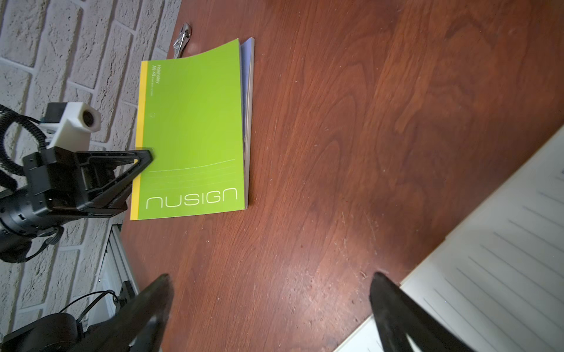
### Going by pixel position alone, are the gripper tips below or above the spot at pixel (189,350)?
above

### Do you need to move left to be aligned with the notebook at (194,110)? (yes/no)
yes

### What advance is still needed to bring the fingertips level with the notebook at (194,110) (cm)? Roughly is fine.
21

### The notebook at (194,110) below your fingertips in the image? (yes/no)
no

